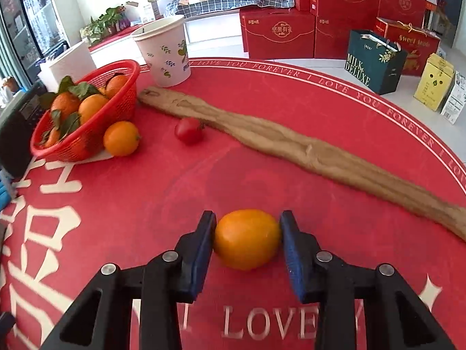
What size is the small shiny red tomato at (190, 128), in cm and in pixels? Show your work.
True size ≈ 2.3 cm
Opposite edges: (182, 142), (196, 119)
Apparent size = √((196 − 182)² + (142 − 119)²) = 27 px
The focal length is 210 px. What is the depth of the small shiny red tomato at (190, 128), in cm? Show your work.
Distance = focal length × true size / apparent size = 210 × 2.3 / 27 = 17.9 cm
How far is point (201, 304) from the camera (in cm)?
10.5
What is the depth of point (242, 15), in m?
0.996
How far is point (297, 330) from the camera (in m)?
0.090
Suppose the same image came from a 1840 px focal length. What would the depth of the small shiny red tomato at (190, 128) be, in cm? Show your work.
Distance = focal length × true size / apparent size = 1840 × 2.3 / 27 = 156.7 cm
